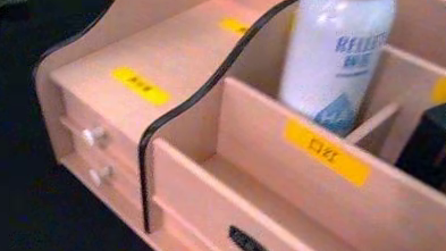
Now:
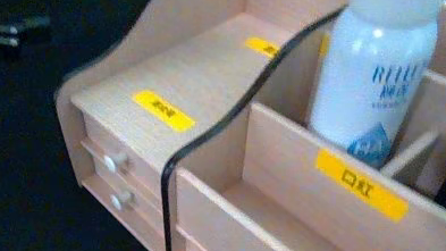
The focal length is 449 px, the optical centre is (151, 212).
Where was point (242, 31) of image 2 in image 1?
[216, 13]
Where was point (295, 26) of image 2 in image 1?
[266, 7]
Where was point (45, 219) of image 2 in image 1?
[26, 195]
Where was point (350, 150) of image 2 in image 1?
[316, 119]
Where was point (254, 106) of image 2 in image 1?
[227, 79]
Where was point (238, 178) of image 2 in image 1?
[213, 152]
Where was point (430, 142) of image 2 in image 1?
[391, 114]
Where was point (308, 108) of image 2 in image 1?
[278, 83]
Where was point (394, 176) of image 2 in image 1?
[357, 143]
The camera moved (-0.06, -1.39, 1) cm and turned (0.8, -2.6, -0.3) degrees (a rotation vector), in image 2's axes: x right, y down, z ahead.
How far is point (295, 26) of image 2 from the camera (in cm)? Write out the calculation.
Match in image 1: (266, 7)
Lens distortion: small
With the camera's turn undone = (266, 7) rotated by (-0.8, 2.6, 0.3) degrees = (288, 13)
Shift in y = 13 - 26 = -13 px
Pixels from centre = 13 - 212 = -199 px
Depth = (focal length * move down - pixels from centre * move ahead) / shift = (449 * (-1.39) - (-199) * 1) / (-13) = (-624.11 - (-199)) / (-13) = -425.11 / (-13) = 32.7 cm
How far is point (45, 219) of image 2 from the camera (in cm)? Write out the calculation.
Match in image 1: (26, 195)
Lens distortion: small
With the camera's turn undone = (26, 195) rotated by (-0.8, 2.6, 0.3) degrees = (48, 201)
Shift in y = 201 - 219 = -18 px
Pixels from centre = 201 - 212 = -11 px
Depth = (focal length * move down - pixels from centre * move ahead) / shift = (449 * (-1.39) - (-11) * 1) / (-18) = (-624.11 - (-11)) / (-18) = -613.11 / (-18) = 34.1 cm
